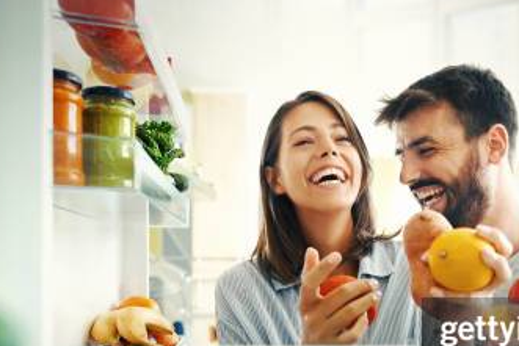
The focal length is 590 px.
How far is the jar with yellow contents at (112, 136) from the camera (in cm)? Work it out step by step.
Edge pixels: (109, 85), (109, 186)
Physical size ≈ 13.6 cm
Size in pixels = 186 − 85 = 101 px
Distance = focal length × physical size ÷ size in pixels = 590 × 13.6 ÷ 101 = 79.4 cm
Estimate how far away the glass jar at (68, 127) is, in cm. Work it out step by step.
Edge pixels: (66, 70), (68, 185)
Physical size ≈ 15.2 cm
Size in pixels = √((68 − 66)² + (185 − 70)²) = 115 px
Distance = focal length × physical size ÷ size in pixels = 590 × 15.2 ÷ 115 = 78.0 cm
